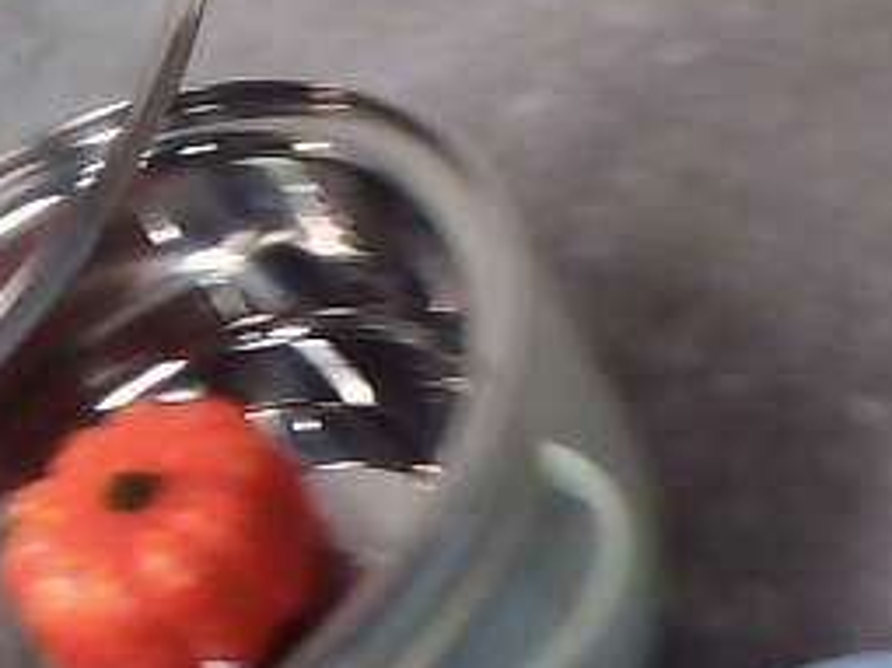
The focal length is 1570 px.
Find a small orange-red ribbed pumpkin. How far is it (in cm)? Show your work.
Pixel: (162, 540)
Endpoints: (47, 662), (280, 444)
Apparent size = sqrt((280 - 47)^2 + (662 - 444)^2) = 319 px
Physical size: about 7.9 cm
Depth = focal length * physical size / apparent size = 1570 * 7.9 / 319 = 38.9 cm
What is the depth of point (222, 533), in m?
0.398
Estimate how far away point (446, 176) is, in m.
0.423
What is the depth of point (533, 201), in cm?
59.8
